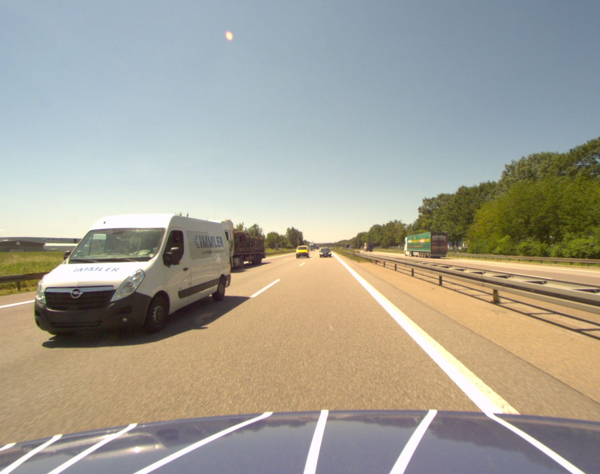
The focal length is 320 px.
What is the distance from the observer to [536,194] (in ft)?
124

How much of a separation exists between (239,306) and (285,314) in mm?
1980

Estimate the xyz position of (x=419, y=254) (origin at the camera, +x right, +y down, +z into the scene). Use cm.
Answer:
(2020, 305, 5249)

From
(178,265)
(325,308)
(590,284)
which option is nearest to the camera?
(178,265)

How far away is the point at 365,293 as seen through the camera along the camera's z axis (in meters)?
10.9

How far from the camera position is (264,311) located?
8516 millimetres

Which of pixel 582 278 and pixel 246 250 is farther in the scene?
pixel 246 250

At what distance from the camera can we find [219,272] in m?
9.78

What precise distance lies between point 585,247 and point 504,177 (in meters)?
38.5

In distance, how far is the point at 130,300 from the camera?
19.5 ft

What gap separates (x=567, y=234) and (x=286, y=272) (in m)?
31.7

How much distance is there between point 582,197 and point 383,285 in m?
36.2

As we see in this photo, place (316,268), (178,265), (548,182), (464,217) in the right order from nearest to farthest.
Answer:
(178,265)
(316,268)
(548,182)
(464,217)

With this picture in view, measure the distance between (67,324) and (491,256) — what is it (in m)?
46.6

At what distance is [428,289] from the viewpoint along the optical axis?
11.4 m

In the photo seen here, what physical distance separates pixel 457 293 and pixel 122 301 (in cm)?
952

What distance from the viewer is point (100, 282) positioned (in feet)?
19.6

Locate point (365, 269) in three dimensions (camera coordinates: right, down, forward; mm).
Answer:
(4510, 2291, 21359)

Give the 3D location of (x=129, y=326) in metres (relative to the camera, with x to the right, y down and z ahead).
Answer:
(-2.94, 1.58, 5.75)

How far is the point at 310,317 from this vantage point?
755 centimetres

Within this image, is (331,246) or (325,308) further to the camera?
(331,246)

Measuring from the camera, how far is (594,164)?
138 ft
